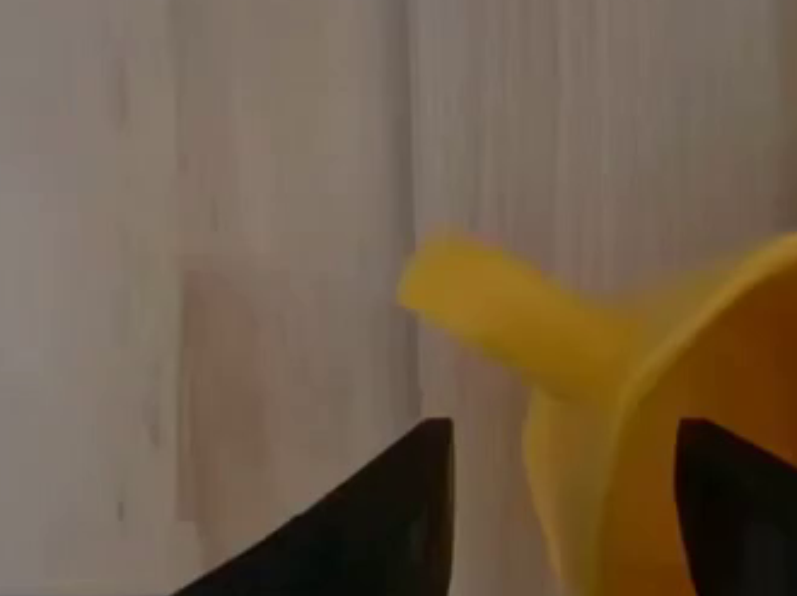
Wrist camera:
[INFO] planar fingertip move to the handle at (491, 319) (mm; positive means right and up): -12, 20
